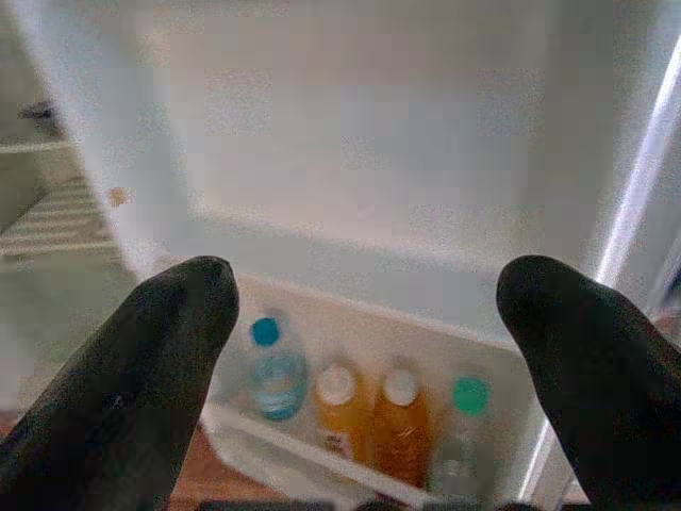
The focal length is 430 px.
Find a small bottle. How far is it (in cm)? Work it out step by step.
Pixel: (278, 369)
Edge pixels: (251, 368), (305, 368)
Size in pixels = 305 − 251 = 54 px
True size ≈ 5.7 cm
Distance = focal length × true size / size in pixels = 430 × 5.7 / 54 = 45.4 cm
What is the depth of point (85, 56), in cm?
27.8
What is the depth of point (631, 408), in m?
0.065
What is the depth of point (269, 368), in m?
0.441
